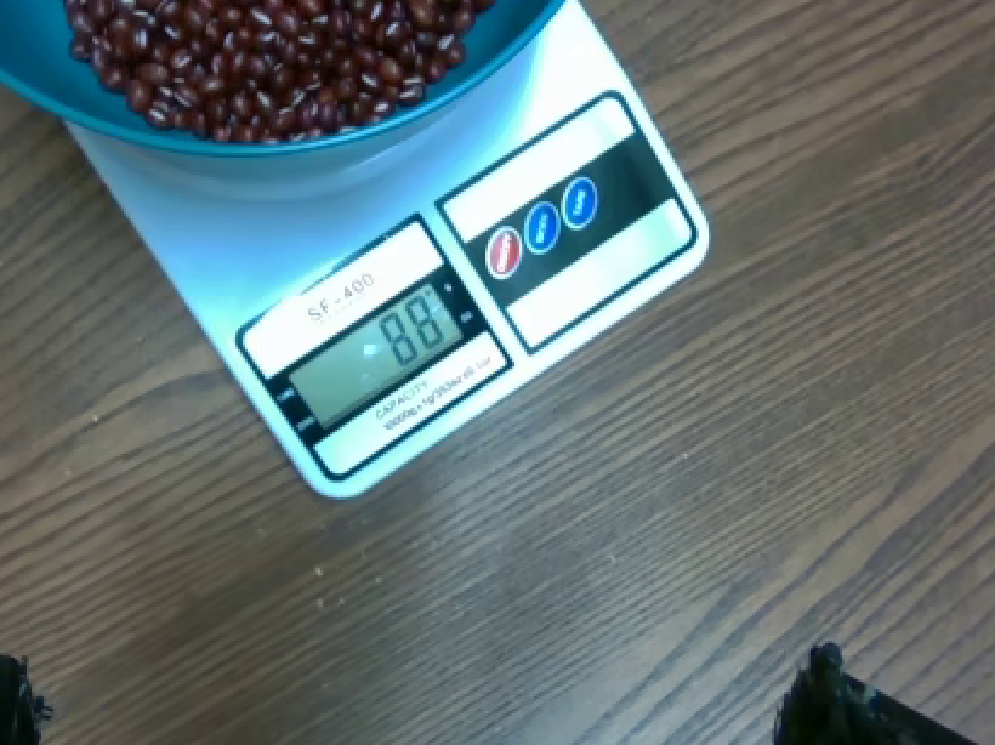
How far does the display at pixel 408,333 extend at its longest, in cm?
5.3 cm

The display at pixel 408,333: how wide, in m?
0.019 m

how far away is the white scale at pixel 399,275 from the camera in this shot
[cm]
24.2 cm

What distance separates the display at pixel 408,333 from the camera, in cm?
24.6 cm

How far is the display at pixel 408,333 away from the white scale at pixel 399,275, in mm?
18 mm

